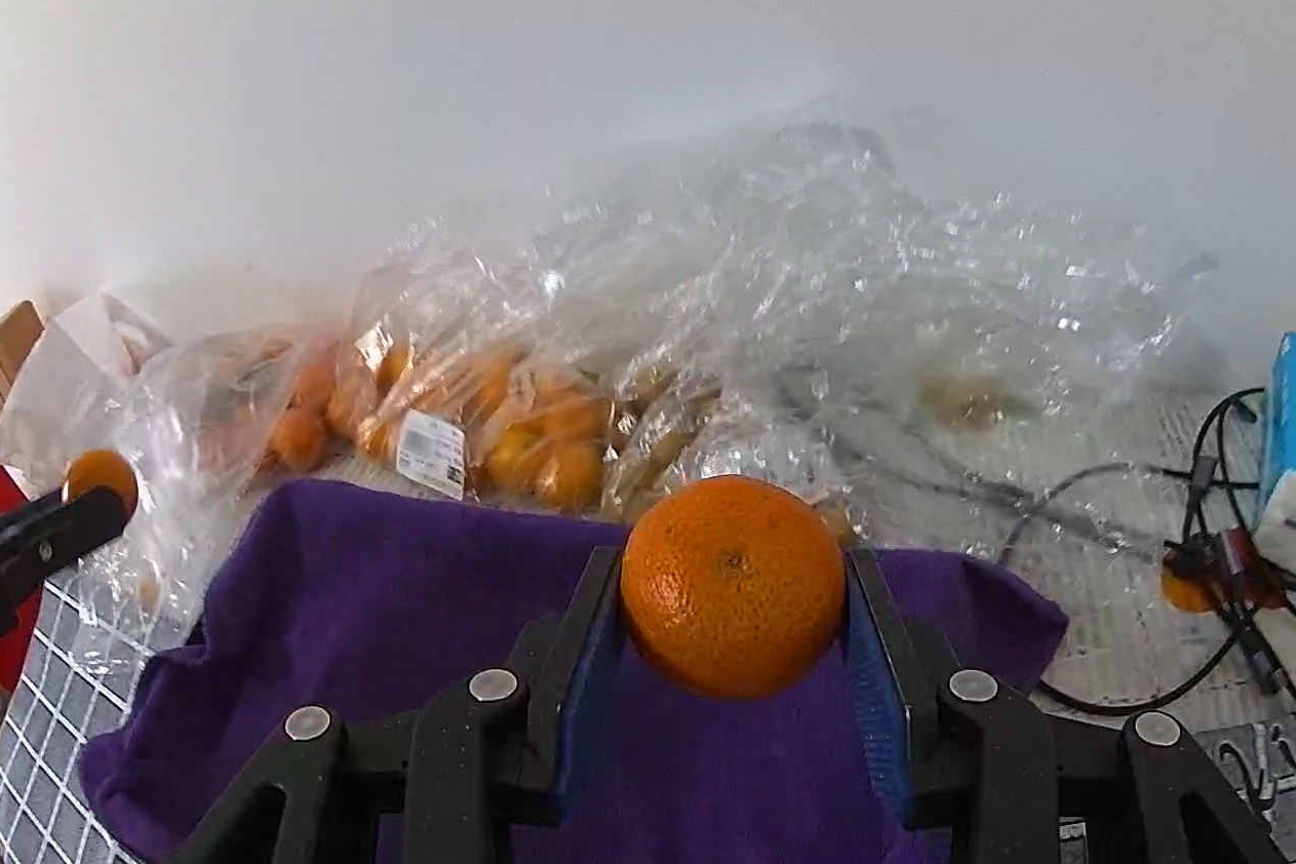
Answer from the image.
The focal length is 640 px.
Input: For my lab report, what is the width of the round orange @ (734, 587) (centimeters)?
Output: Best guess: 3.9cm.
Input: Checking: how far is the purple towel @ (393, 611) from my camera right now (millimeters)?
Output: It's about 253mm away.
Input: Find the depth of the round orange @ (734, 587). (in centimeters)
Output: About 10.0cm from the camera.
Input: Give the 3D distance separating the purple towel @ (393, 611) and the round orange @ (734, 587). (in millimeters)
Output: approx 229mm
